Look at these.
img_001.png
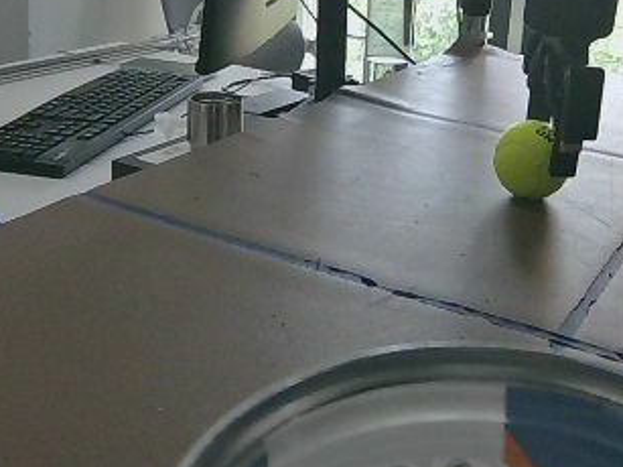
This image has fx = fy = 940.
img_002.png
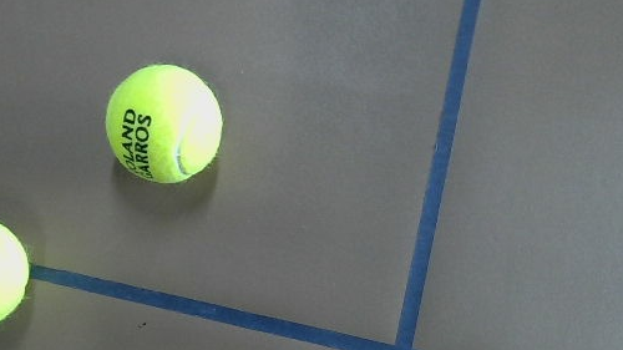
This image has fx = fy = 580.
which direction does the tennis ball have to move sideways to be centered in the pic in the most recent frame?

right

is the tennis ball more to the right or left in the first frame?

right

